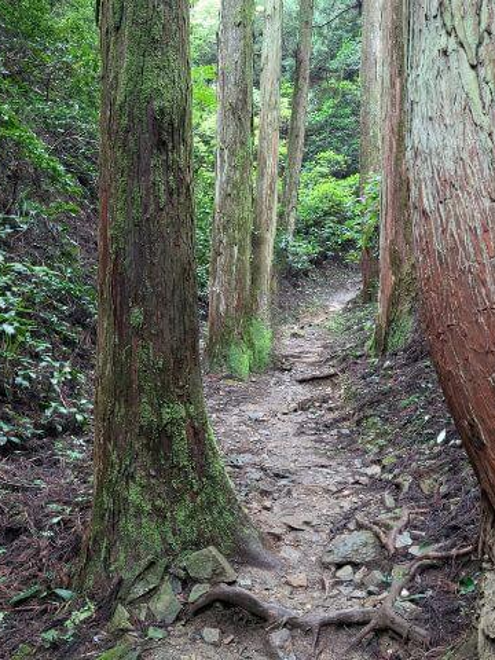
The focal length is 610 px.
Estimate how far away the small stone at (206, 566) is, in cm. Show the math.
Opposite edges: (182, 565), (231, 566)
Real size: about 25.3 cm
Size in the image = sqrt((231 - 182)^2 + (566 - 565)^2) = 49 px
Distance from the camera = focal length * real size / size in the image = 610 * 25.3 / 49 = 315.0 cm
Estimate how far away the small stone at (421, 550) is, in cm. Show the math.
Opposite edges: (407, 550), (432, 550)
Real size: about 13.7 cm
Size in the image = 432 - 407 = 25 px
Distance from the camera = focal length * real size / size in the image = 610 * 13.7 / 25 = 334.3 cm
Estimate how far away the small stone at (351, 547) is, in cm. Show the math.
Opposite edges: (323, 553), (381, 550)
Real size: about 33.8 cm
Size in the image = sqrt((381 - 323)^2 + (553 - 550)^2) = 58 px
Distance from the camera = focal length * real size / size in the image = 610 * 33.8 / 58 = 355.5 cm
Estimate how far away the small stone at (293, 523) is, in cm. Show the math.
Opposite edges: (282, 517), (308, 530)
Real size: about 18.8 cm
Size in the image = sqrt((308 - 282)^2 + (530 - 517)^2) = 29 px
Distance from the camera = focal length * real size / size in the image = 610 * 18.8 / 29 = 395.4 cm
